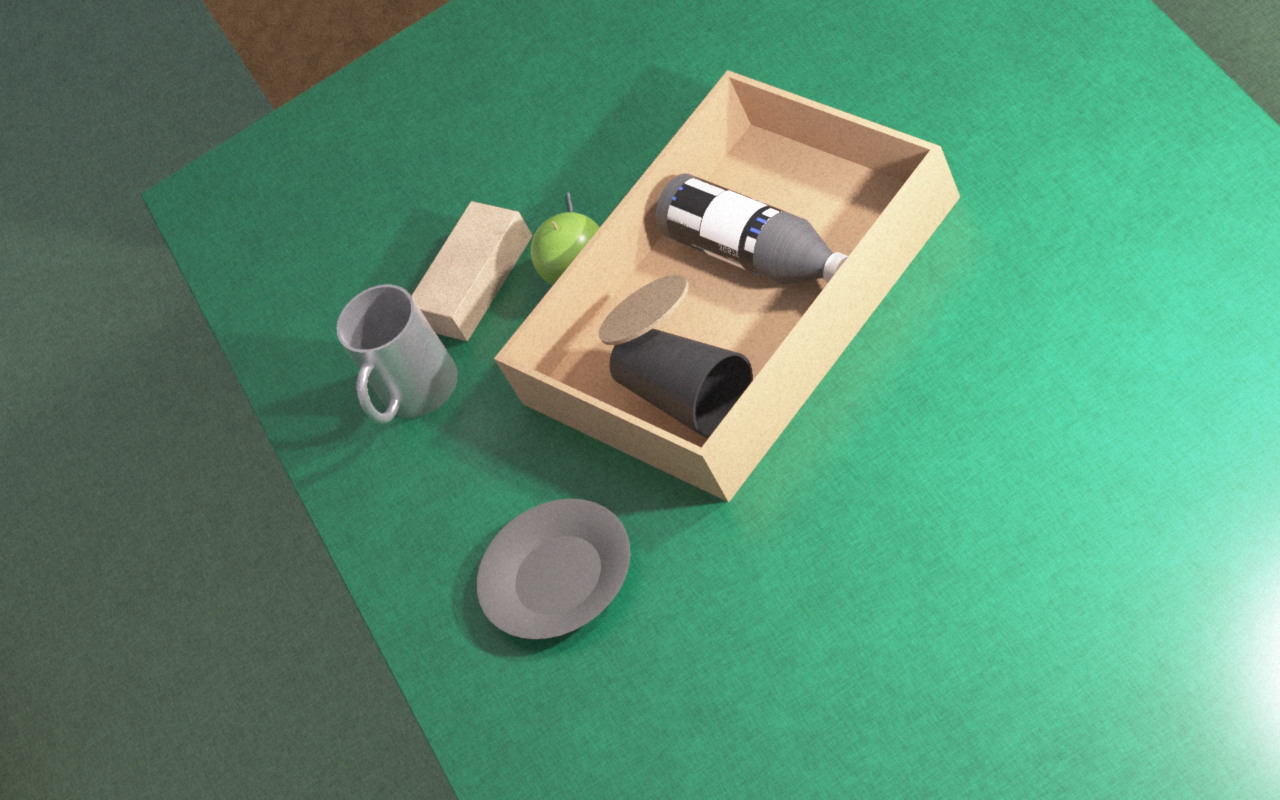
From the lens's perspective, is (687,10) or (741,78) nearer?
(741,78)

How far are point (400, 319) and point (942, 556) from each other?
61.6cm

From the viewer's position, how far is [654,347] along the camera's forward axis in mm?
2537

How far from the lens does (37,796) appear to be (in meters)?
3.750

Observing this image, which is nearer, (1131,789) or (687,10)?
(1131,789)

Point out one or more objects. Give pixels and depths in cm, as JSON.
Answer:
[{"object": "plate", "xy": [553, 568], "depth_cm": 252.4}, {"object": "box", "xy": [471, 269], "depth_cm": 272.7}]

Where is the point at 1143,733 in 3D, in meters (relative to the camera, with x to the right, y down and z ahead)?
(0.405, 0.269, 2.231)

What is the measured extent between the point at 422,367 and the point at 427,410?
56mm

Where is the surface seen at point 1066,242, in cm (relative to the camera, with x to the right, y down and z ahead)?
(39.2, -14.5, 254.9)

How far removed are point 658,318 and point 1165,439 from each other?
472 mm

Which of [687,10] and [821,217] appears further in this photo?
[687,10]

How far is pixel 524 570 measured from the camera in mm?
2534

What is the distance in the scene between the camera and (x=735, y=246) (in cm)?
260.9

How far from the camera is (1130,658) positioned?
2275 mm

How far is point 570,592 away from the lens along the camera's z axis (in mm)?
2502

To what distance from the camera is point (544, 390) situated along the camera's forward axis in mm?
2582

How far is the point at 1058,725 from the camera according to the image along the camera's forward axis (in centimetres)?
226.1

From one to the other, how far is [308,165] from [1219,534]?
111.4 centimetres
